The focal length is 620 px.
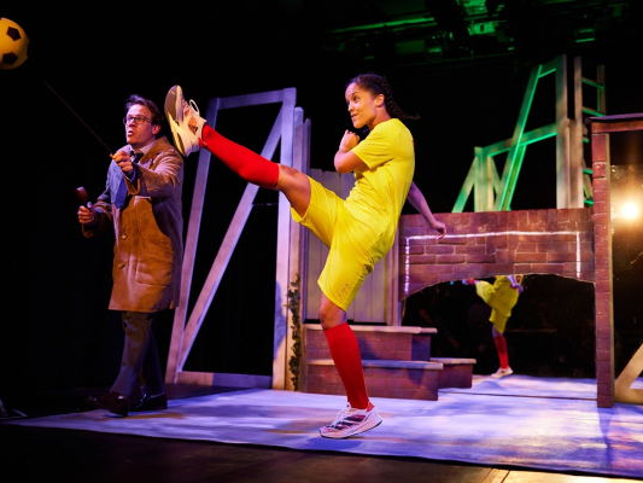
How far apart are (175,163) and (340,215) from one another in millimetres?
1224

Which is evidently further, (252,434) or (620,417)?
(620,417)

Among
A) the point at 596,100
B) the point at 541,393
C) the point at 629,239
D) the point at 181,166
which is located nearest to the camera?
the point at 181,166

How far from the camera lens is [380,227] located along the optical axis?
121 inches

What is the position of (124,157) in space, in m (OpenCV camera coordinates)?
(-1.01, -0.43, 3.20)

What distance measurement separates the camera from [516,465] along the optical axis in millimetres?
2351

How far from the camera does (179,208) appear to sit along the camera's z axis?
391 centimetres

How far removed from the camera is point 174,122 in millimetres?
3197

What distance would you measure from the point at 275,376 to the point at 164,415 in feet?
6.84

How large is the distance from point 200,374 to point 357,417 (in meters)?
3.23

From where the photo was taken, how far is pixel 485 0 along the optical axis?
276 inches

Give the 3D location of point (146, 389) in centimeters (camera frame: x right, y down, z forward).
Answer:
(-109, 92, 389)

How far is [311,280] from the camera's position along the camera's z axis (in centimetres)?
591

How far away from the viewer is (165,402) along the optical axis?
155 inches

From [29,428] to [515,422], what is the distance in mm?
2626

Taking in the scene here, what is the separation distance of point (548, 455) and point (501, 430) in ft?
2.31

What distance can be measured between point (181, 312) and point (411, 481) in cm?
430

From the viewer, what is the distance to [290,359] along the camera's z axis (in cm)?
559

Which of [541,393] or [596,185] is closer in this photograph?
[596,185]

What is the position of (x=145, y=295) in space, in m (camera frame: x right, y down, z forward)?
(-1.02, 0.31, 3.61)

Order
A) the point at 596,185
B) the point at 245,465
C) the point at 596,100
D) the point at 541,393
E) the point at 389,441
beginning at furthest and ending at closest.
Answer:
1. the point at 596,100
2. the point at 541,393
3. the point at 596,185
4. the point at 389,441
5. the point at 245,465

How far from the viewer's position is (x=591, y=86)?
7996 mm

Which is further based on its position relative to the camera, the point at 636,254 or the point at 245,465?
the point at 636,254
